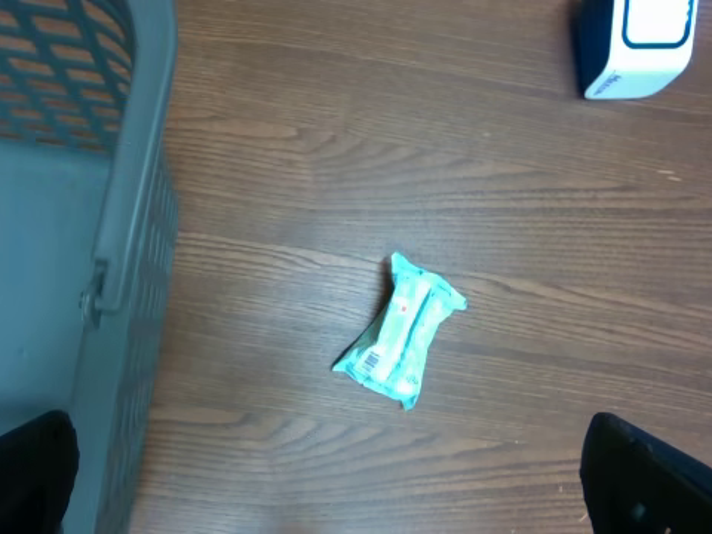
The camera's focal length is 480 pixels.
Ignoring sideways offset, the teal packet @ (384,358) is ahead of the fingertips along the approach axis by 29 centimetres.
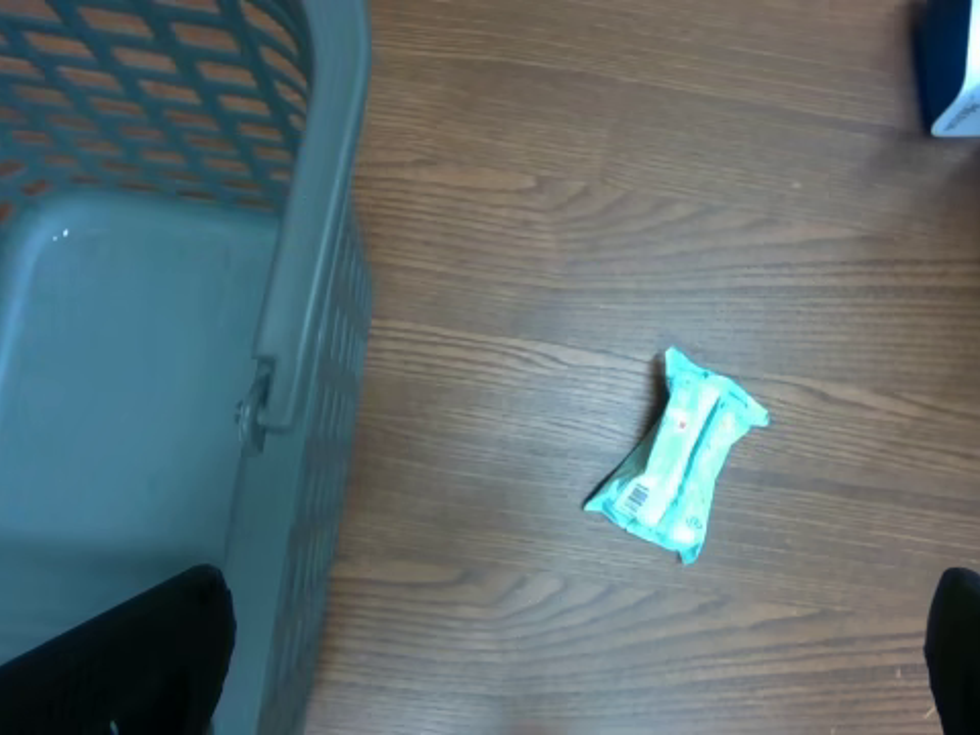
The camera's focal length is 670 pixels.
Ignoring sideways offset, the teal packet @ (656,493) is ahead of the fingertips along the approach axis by 29 centimetres.
